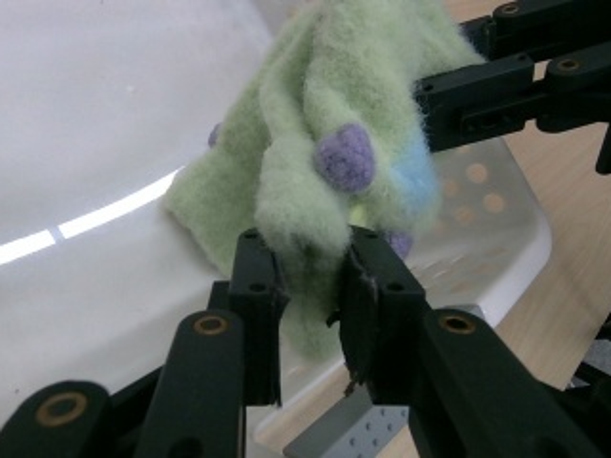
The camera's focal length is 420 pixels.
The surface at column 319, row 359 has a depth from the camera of 10.5 cm.
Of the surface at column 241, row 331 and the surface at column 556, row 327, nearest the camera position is the surface at column 241, row 331.
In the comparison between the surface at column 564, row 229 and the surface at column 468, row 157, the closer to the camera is the surface at column 468, row 157.
